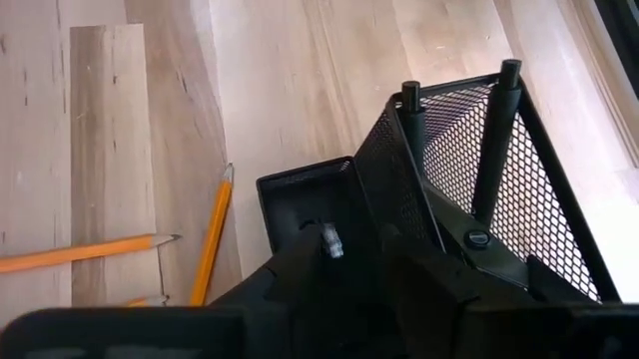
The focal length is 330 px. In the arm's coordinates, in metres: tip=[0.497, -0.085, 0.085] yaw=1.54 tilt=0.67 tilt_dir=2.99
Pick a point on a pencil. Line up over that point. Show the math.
Pencil: at (223, 199)
Spot straight below the gripper: (328, 255)
Gap right in the picture ≈ -0.063 m
Gap up in the picture ≈ 0.030 m
Picture right, in the arm's axes = (cos(yaw), sin(yaw)) = (cos(1.54), sin(1.54)) = (0.031, 1.000)
Picture up, in the arm's axes = (-sin(yaw), cos(yaw)) = (-1.000, 0.031)
Move = gap right × picture right + gap up × picture up = -0.063 × (0.031, 1.000) + 0.030 × (-1.000, 0.031) = (-0.032, -0.062) m
Target = tip + move = (0.497, -0.085) + (-0.032, -0.062) = (0.465, -0.147) m
Length of the move = √((-0.032)² + (-0.062)²) = 0.070 m
Already lined up (within 0.02 m)? 0.070 ≥ 0.02, so no
